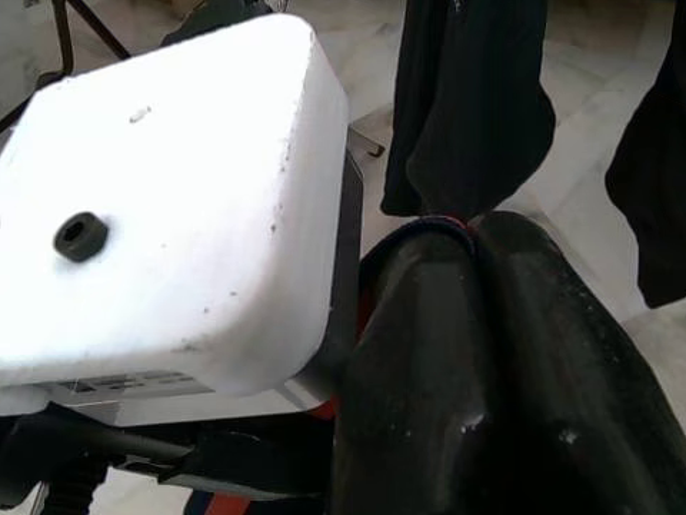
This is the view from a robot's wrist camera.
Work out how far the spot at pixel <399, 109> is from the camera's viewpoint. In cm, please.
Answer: 66.4 cm
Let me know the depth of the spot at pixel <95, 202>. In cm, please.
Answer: 7.2 cm
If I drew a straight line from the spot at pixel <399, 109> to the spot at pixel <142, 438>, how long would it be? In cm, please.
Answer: 60.4 cm
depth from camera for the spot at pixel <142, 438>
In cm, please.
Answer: 10.5 cm
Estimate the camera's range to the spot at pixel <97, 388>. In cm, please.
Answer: 7.5 cm
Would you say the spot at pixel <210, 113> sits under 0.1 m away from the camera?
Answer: yes
